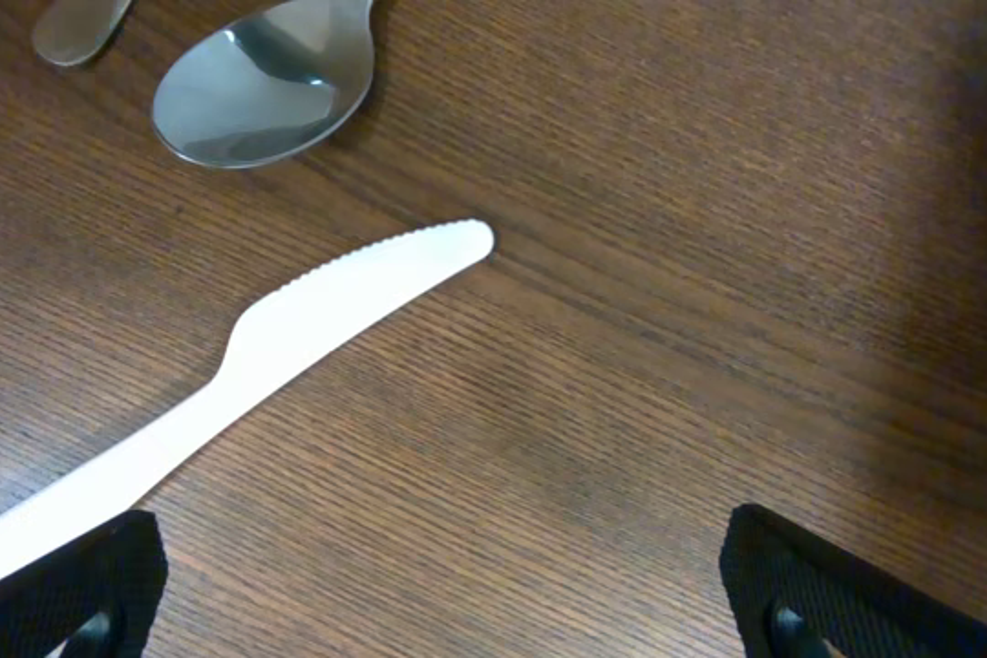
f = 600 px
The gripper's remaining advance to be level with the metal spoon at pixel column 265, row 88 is 9.1 cm.
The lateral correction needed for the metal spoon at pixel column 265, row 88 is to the left.
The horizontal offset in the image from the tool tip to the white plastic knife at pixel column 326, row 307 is 3.2 cm left.
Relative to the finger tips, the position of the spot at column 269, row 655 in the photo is lower.
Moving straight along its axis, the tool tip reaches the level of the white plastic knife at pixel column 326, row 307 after 7.6 cm.
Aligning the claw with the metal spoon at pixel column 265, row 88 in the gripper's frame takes 4.6 cm left and 6.1 cm up.
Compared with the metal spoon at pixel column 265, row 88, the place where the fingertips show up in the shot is lower.
